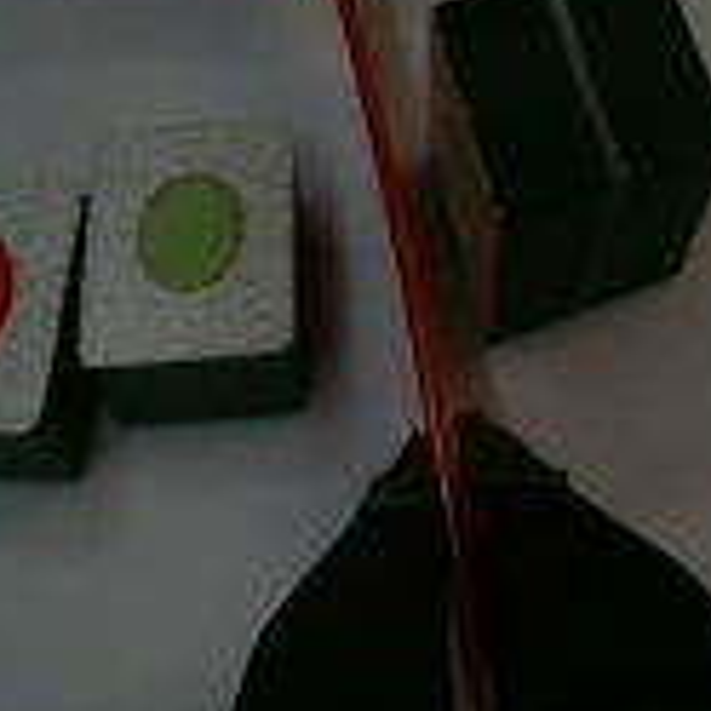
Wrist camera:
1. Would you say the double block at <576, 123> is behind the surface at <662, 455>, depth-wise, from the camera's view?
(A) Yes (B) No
B
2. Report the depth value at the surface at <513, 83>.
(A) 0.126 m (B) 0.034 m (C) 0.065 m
A
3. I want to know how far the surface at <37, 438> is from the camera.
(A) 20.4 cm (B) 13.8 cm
B
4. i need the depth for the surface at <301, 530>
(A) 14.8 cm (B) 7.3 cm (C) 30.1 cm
A
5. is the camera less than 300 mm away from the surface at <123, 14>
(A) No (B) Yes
B
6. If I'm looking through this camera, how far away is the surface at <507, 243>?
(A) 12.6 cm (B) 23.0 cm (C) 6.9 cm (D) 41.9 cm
A
